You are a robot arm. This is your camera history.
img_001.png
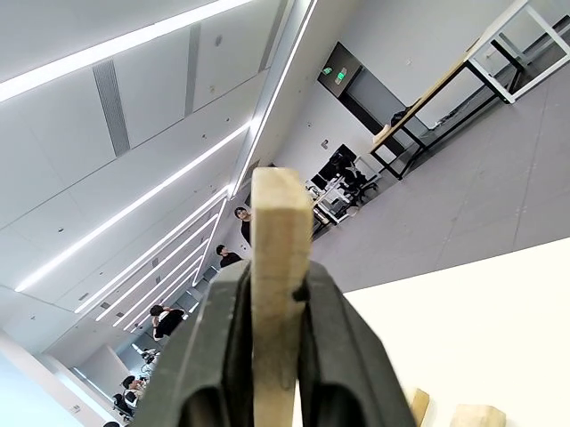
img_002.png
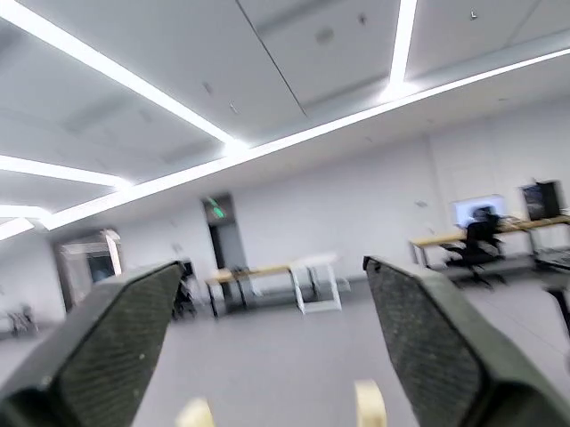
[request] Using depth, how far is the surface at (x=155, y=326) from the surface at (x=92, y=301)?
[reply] 0.7 in
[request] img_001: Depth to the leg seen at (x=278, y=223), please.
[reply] 2.5 in
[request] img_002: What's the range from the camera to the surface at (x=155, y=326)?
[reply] 3.1 in
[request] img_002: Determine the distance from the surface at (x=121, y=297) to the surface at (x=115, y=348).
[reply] 0.5 in
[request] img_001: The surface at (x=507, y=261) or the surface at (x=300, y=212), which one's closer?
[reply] the surface at (x=300, y=212)
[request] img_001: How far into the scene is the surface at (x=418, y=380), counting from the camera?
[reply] 14.1 in
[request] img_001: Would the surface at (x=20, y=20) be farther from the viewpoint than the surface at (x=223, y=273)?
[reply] yes
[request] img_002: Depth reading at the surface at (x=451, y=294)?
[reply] 2.5 in
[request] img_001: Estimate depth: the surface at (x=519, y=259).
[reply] 14.3 in
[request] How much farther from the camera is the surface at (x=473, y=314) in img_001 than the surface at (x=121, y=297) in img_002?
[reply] 11.6 in
